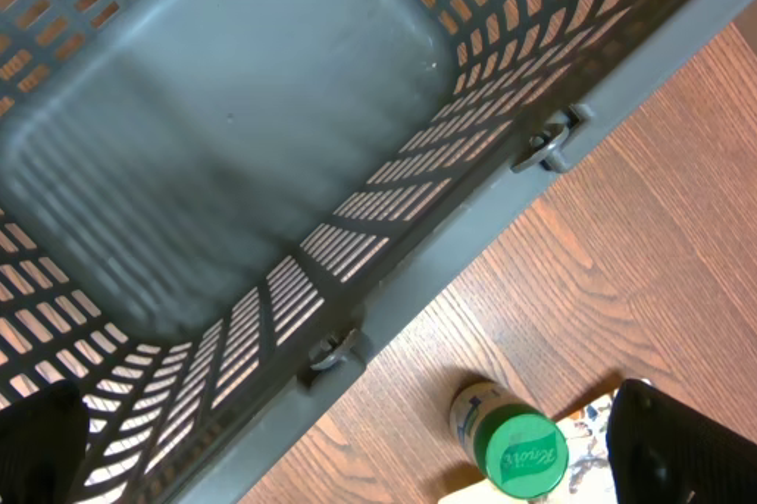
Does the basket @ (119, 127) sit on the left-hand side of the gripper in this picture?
Yes

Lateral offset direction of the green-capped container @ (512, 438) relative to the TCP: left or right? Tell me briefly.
Right, I think.

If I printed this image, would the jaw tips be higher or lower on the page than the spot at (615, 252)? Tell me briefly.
The jaw tips are lower in the image.

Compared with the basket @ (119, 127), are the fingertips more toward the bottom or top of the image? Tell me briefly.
The fingertips are closer to the bottom edge than the basket @ (119, 127).

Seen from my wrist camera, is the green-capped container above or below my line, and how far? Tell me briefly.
0.218 meters down in the wrist view.

